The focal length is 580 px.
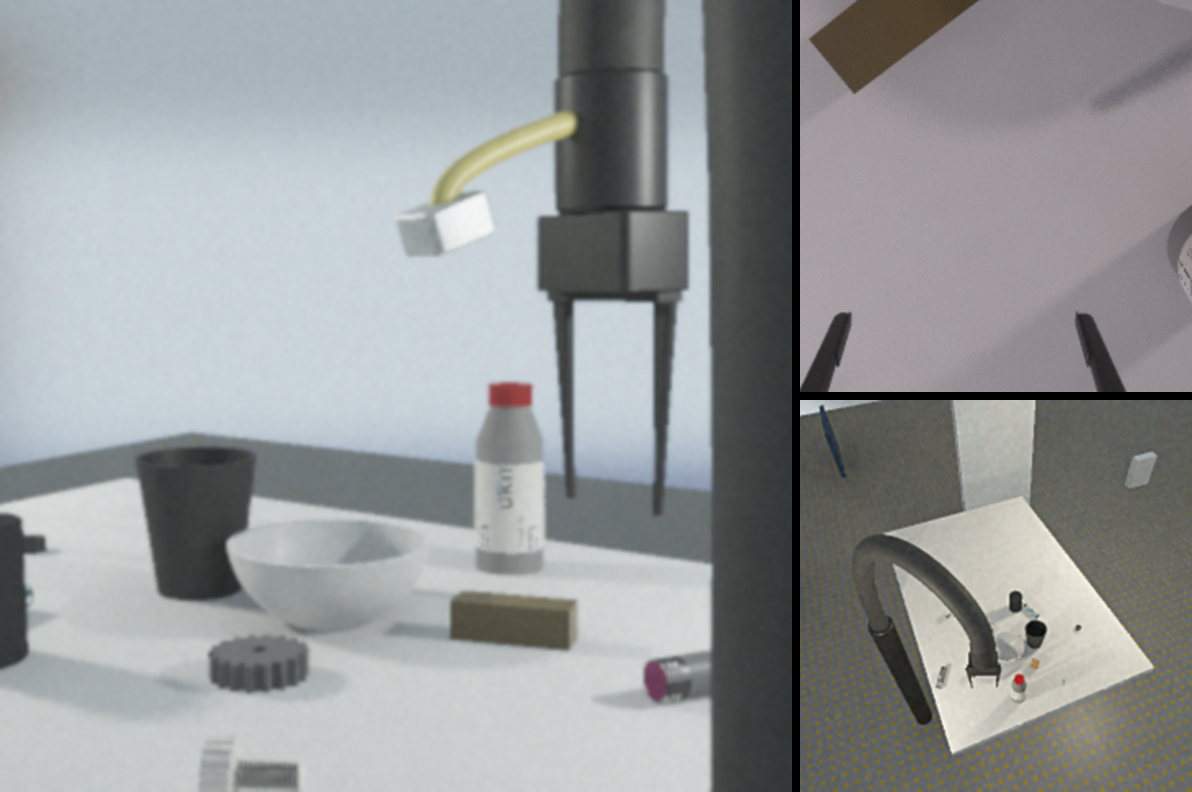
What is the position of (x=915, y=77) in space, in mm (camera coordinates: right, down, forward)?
(-30, -44, 211)

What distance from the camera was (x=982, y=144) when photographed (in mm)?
223

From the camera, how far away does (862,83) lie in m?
0.19

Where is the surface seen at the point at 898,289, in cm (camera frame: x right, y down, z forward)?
(-4.2, 3.9, 25.0)

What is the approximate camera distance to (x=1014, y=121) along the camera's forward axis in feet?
0.72

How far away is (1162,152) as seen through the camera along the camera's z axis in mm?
225

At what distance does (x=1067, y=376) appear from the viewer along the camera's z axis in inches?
10.64

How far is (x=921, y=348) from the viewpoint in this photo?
0.864 feet

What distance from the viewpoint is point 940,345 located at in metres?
0.26

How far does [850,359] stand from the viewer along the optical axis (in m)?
0.27

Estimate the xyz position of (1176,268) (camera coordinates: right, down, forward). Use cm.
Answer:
(7.0, 2.7, 23.2)

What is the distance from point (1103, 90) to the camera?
0.21 metres
